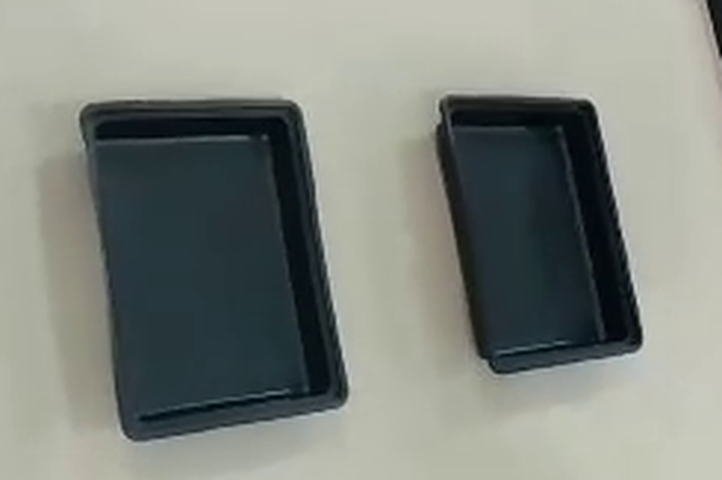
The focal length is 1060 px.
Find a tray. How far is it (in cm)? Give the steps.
Position in the image: (225, 331)
Edge pixels: (107, 274), (320, 243)
Size in the image = √((320 - 107)² + (274 - 243)²) = 215 px
True size ≈ 12.8 cm
Depth = focal length · true size / size in the image = 1060 · 12.8 / 215 = 63.1 cm
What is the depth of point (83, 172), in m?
0.587
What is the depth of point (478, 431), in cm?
71.1
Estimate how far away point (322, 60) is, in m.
0.679
